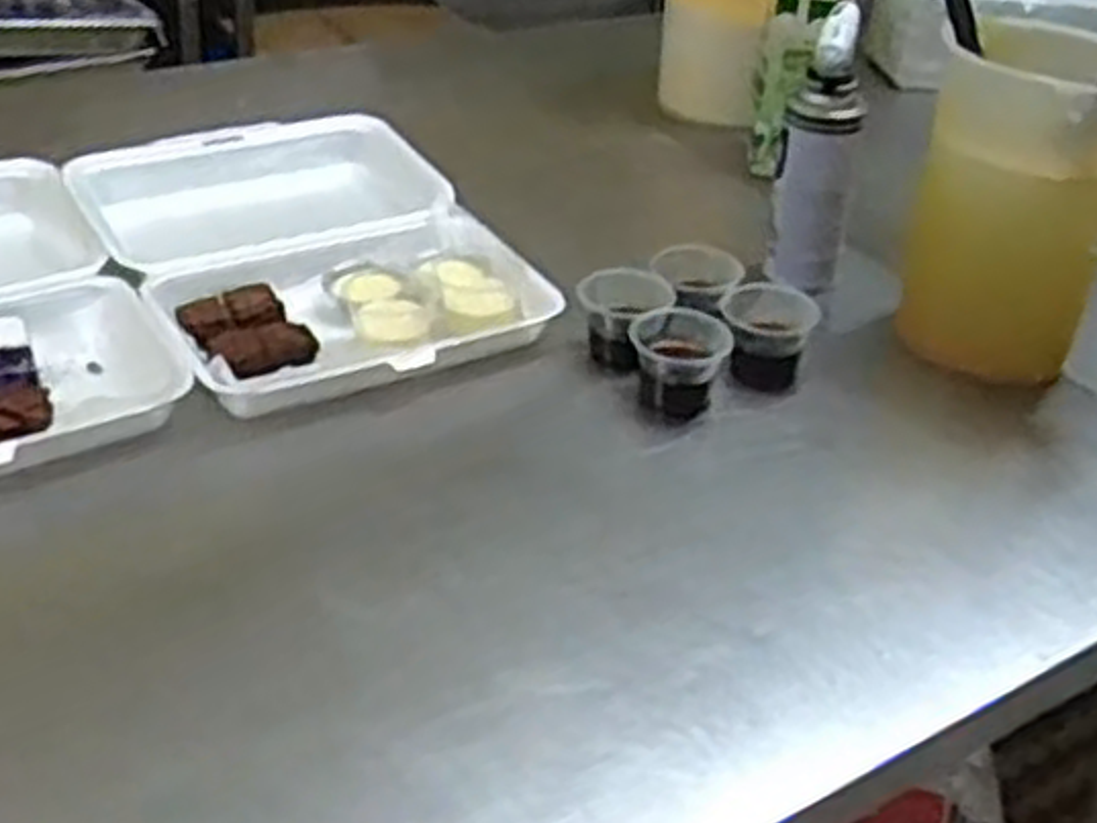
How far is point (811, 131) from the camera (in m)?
1.083
